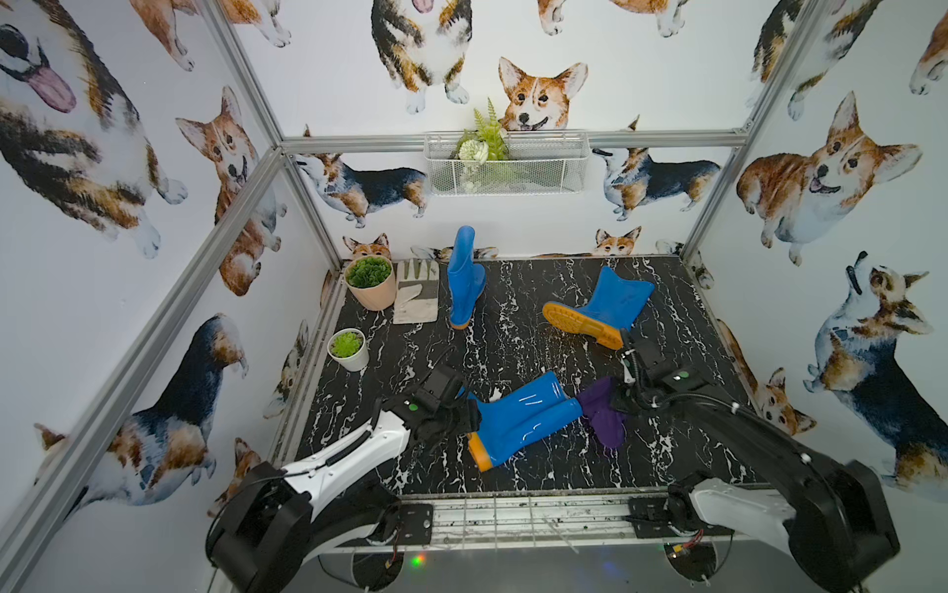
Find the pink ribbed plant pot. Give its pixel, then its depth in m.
(383, 296), 1.029 m
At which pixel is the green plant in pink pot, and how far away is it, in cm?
(367, 272), 104.0 cm
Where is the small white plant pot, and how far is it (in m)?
(347, 345), 0.910 m
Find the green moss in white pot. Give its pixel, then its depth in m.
(346, 344), 0.909 m
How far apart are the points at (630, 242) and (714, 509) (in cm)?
83.5
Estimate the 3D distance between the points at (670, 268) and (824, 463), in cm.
85.1
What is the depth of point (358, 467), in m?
0.51
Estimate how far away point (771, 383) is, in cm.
91.9
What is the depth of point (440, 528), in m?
0.76
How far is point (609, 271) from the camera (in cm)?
119.1
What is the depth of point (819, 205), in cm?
78.1
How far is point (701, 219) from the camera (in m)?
1.15
